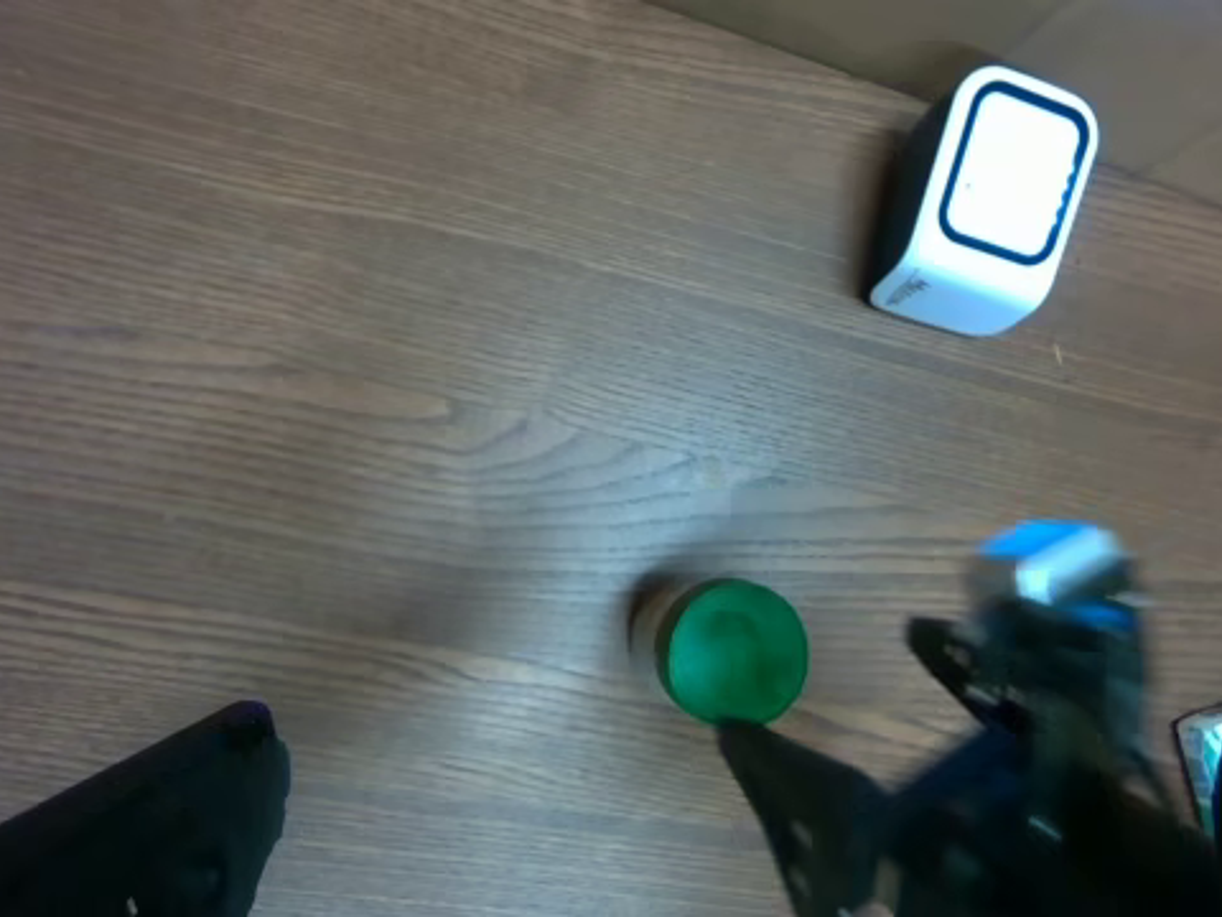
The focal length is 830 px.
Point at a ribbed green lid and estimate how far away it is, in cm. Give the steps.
Pixel: (731, 648)
Endpoints: (658, 650), (805, 650)
Span in pixels = 805 - 658 = 147 px
Real span ≈ 6.7 cm
Distance from the camera = focal length · real span / span in pixels = 830 · 6.7 / 147 = 37.8 cm
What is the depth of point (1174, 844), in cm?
22.9
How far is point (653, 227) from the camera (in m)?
0.469
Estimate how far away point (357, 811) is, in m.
0.396
